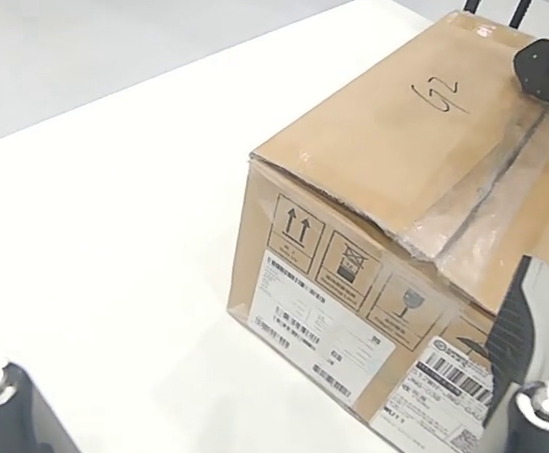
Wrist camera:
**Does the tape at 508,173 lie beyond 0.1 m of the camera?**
yes

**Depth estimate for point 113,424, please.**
33.8 cm

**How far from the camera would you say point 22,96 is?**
154.4 cm

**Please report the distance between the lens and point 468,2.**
98.9 cm

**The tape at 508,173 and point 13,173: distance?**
42.8 cm

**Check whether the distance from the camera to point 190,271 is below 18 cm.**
no

